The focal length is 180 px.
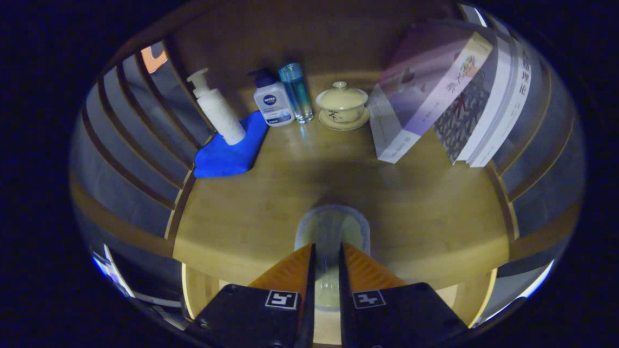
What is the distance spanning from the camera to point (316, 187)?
9.46 inches

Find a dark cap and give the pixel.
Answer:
(264,79)

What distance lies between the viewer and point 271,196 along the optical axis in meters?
0.247

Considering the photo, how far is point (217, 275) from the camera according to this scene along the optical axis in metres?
0.184

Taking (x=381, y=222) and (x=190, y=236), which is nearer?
(x=381, y=222)

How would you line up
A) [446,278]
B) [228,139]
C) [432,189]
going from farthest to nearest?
[228,139] > [432,189] > [446,278]

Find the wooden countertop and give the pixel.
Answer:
(420,211)

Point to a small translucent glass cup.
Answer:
(330, 227)

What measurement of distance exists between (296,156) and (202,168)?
186 mm

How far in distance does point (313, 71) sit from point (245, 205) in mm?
278

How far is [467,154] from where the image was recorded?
178mm

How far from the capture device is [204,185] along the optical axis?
0.293 m

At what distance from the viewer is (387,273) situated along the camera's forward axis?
83 millimetres

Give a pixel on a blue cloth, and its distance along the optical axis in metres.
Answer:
(228,154), 0.294 metres

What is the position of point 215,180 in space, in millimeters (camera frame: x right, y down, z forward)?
(-174, 12, 294)

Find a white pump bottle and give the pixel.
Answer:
(217, 111)

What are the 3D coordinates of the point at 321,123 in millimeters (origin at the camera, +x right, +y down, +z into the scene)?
(20, -107, 313)

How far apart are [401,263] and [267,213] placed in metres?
0.184

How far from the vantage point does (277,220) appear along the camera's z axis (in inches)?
8.74

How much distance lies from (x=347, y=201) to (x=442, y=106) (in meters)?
0.174

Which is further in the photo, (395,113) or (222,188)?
(222,188)

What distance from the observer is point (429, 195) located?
0.191 metres

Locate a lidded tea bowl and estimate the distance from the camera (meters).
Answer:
(343, 105), 0.247 meters
